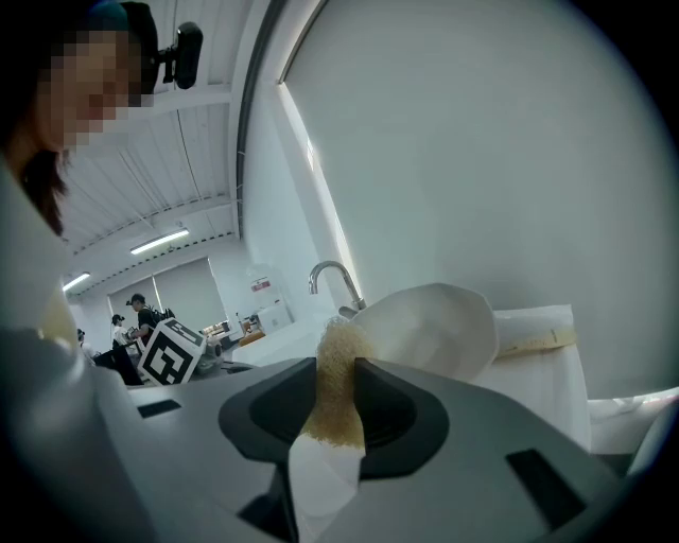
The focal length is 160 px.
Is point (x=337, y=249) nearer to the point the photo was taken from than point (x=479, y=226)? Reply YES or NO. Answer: NO.
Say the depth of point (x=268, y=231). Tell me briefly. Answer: Around 52.7 inches.
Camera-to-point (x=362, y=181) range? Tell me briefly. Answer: About 23.1 inches from the camera.
